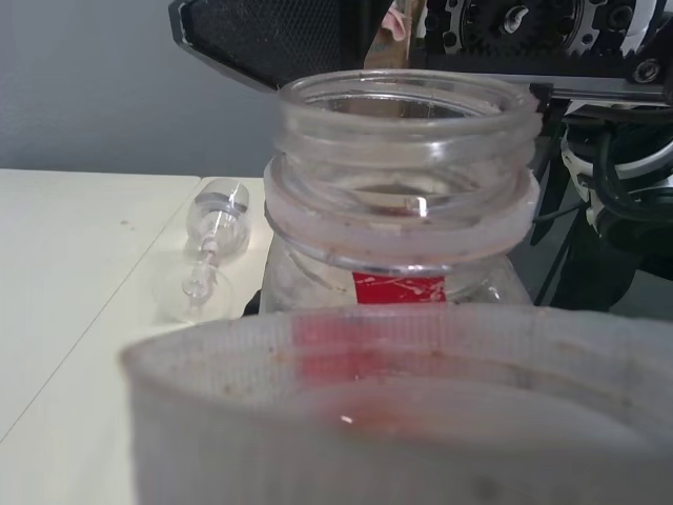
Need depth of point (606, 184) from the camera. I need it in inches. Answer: 9.2in
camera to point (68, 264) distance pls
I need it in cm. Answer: 43.0cm
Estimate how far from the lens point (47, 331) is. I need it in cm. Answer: 35.0cm
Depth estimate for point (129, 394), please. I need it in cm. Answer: 30.4cm
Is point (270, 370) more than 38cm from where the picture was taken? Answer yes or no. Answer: No
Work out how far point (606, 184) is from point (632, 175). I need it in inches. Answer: 0.7in
